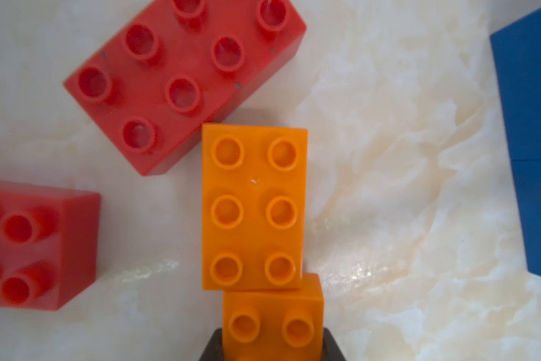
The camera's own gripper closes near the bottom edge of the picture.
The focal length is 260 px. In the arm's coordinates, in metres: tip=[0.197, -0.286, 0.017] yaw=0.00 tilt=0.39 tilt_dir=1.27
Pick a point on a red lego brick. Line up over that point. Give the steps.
Red lego brick: at (3, 240)
Spot straight below the gripper: (273, 344)
Offset right in the picture ≈ -0.077 m
Offset up in the picture ≈ 0.042 m
Picture right, in the arm's axes = (cos(yaw), sin(yaw)) = (cos(0.00), sin(0.00)) = (1.000, 0.000)
Picture up, in the arm's axes = (-sin(yaw), cos(yaw)) = (0.000, 1.000)
Move = offset right × picture right + offset up × picture up = -0.077 × (1.000, 0.000) + 0.042 × (0.000, 1.000) = (-0.077, 0.042) m
New position = tip + move = (0.197, -0.286) + (-0.077, 0.042) = (0.120, -0.244) m
Distance to move = √((-0.077)² + 0.042²) = 0.088 m
Lined up before moving (within 0.02 m)? 0.088 ≥ 0.02, so no
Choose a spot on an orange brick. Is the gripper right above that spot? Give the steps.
Orange brick: at (254, 159)
Spot straight below the gripper: (273, 344)
Offset right in the picture ≈ -0.006 m
Offset up in the picture ≈ 0.062 m
Picture right, in the arm's axes = (cos(yaw), sin(yaw)) = (cos(0.00), sin(0.00)) = (1.000, 0.000)
Picture up, in the arm's axes = (-sin(yaw), cos(yaw)) = (0.000, 1.000)
Move = offset right × picture right + offset up × picture up = -0.006 × (1.000, 0.000) + 0.062 × (0.000, 1.000) = (-0.006, 0.062) m
New position = tip + move = (0.197, -0.286) + (-0.006, 0.062) = (0.191, -0.224) m
Distance to move = √((-0.006)² + 0.062²) = 0.062 m
Lined up (within 0.02 m)? 0.062 ≥ 0.02, so no
